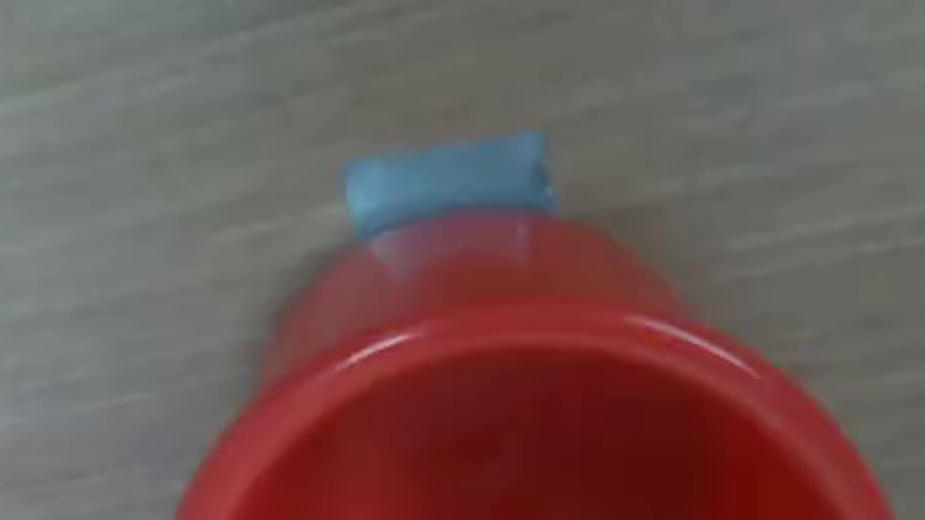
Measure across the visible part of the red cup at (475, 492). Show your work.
True span: about 8.5 cm
Edges: (187, 492), (878, 492)
Span in the image = 878 - 187 = 691 px
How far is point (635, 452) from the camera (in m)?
0.264
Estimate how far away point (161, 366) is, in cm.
27.6
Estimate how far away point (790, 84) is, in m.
0.263
